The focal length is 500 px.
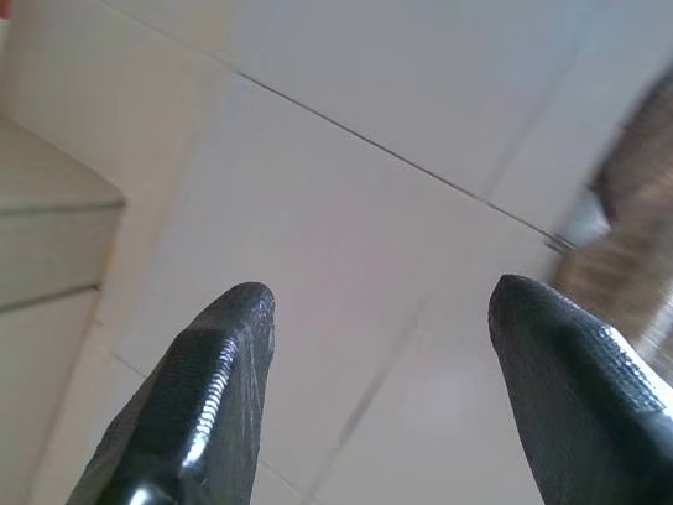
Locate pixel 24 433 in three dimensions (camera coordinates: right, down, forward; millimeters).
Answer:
(-268, 156, 428)

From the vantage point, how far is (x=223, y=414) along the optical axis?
0.062 meters

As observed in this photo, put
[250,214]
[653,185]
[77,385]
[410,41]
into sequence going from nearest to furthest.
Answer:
1. [653,185]
2. [410,41]
3. [250,214]
4. [77,385]

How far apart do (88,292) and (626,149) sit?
0.394 meters

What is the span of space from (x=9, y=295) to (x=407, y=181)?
0.271m

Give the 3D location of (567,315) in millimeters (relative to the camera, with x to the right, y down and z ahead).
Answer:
(36, 10, 76)

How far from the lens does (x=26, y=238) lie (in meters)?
0.318

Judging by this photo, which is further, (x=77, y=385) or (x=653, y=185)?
(x=77, y=385)

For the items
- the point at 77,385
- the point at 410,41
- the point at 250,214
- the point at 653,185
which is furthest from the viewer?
the point at 77,385

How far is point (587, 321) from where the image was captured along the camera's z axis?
2.89 inches

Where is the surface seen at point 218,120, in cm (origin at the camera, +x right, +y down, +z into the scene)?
(-8.4, -9.4, 35.9)

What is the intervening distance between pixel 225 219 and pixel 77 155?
141mm

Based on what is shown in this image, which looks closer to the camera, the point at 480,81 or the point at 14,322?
the point at 480,81

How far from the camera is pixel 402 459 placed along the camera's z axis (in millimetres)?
338

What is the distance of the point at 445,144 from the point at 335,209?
83 millimetres

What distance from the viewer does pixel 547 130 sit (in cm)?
28.6

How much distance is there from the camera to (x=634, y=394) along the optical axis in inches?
2.35

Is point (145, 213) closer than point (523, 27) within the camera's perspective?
No

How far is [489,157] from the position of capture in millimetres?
299

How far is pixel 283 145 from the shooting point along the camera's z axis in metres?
0.345

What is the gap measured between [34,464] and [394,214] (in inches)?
16.42

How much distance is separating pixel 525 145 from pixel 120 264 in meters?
0.314

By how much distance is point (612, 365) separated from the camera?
6.4cm
